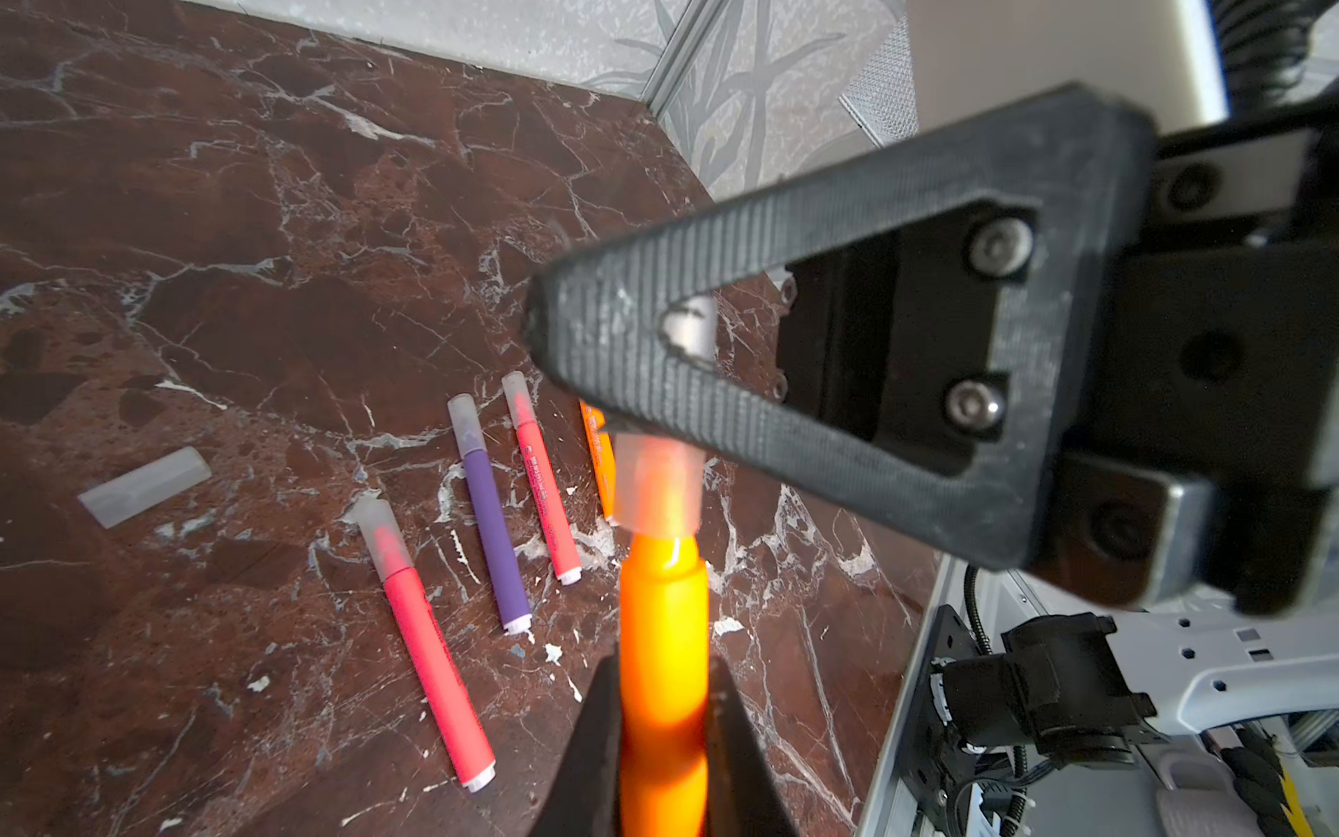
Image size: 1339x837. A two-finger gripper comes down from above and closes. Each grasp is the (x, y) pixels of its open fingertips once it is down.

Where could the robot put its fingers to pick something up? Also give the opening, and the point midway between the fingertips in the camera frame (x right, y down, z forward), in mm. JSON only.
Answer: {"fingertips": [[452, 515], [512, 503]], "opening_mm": 35, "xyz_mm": [-108, 51, 276]}

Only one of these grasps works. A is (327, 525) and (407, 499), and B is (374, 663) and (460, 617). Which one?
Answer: B

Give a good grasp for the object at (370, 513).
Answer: [[378, 660], [456, 617]]

